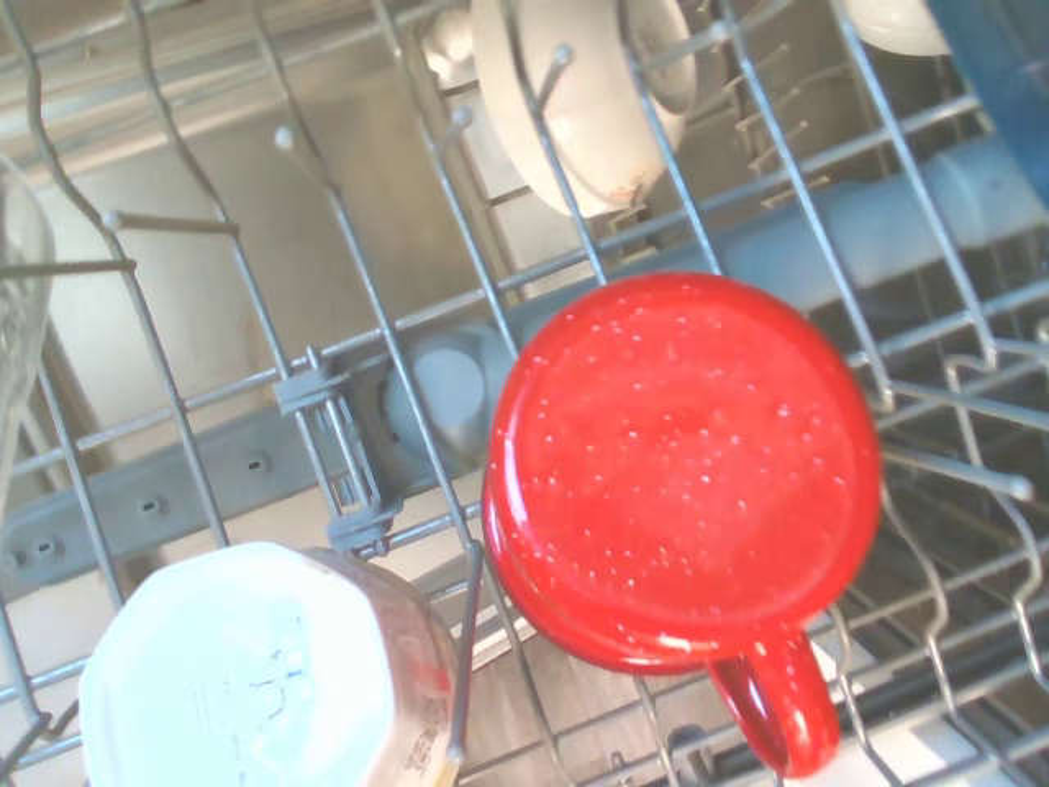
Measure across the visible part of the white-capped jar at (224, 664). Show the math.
Real size ≈ 8.5 cm
Endpoints: (87, 664), (469, 664)
Size in pixels = 469 - 87 = 382 px
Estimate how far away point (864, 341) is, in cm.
28.3
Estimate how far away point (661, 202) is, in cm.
64.5
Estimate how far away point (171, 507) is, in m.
0.31
